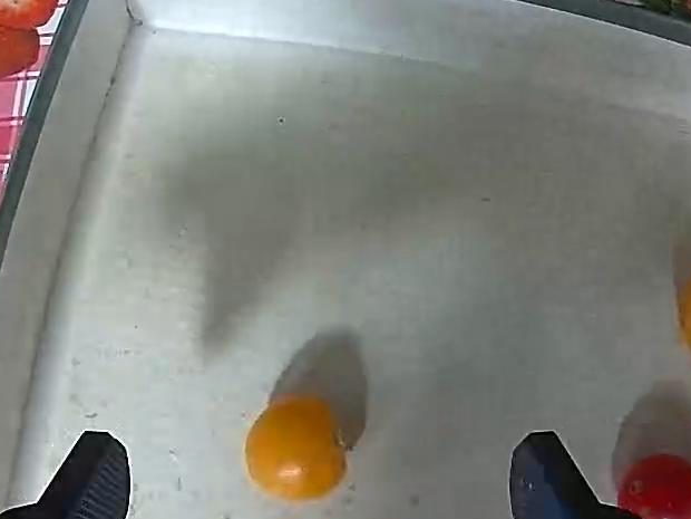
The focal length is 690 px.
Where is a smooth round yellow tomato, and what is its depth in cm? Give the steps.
Position in the image: (297, 459)
Edge pixels: (276, 400), (308, 499)
Span in the image = sqrt((308 - 276)^2 + (499 - 400)^2) = 104 px
Real span ≈ 2.2 cm
Distance = focal length * real span / span in the image = 690 * 2.2 / 104 = 14.6 cm
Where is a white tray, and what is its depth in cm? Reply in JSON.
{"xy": [464, 182], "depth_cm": 17.0}
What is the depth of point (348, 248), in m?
0.166
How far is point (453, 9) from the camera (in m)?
0.159
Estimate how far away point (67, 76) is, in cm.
15.1
